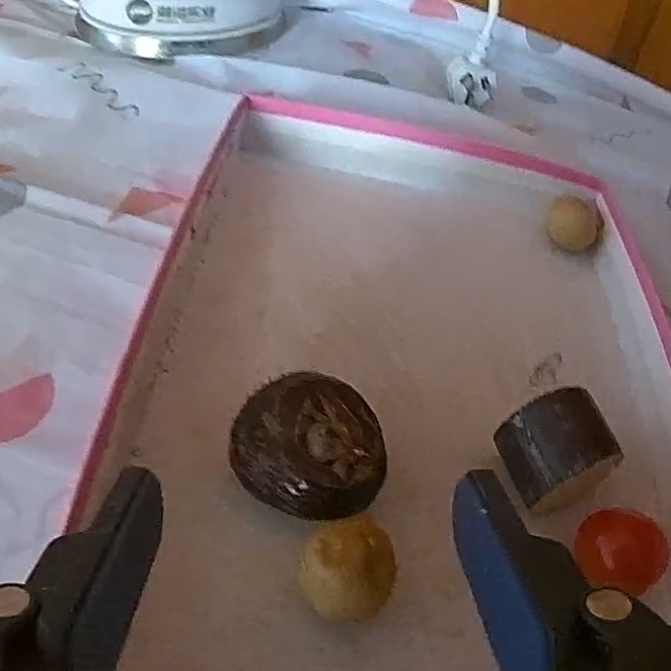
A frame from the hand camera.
### Measure the width of the dark round fruit at pixel (307, 442) from the image. I need it in centimeters. Tell me briefly.
It measures about 4 cm.

### What's the camera's distance to the red fruit at pixel (622, 547), in centimeters? Tell me briefly.
15 cm or so.

